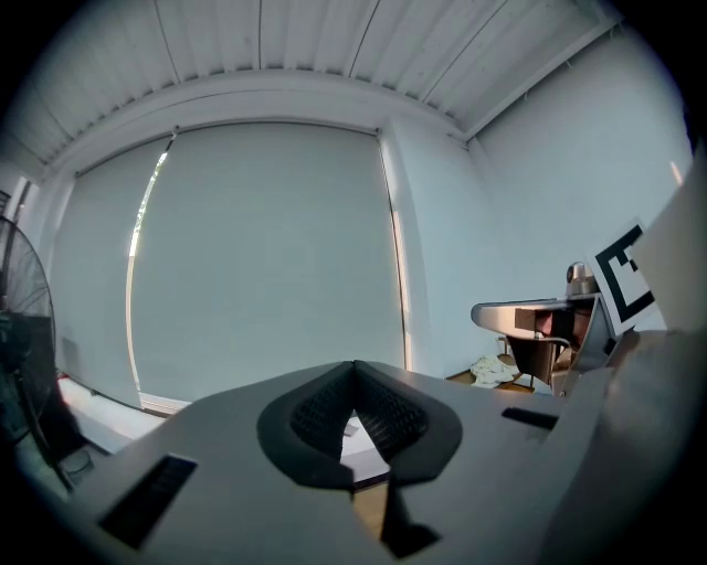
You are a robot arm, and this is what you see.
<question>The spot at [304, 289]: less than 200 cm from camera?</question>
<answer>yes</answer>
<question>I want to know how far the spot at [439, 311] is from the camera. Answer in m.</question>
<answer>1.115 m.</answer>
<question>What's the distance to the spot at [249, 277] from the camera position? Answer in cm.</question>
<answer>Roughly 96.8 cm.</answer>
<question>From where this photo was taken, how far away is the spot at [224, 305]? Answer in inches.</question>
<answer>Around 35.5 in.</answer>
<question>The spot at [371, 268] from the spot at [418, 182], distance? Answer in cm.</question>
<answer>That's roughly 82.9 cm.</answer>
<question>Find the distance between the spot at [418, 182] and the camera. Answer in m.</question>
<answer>Around 1.220 m.</answer>
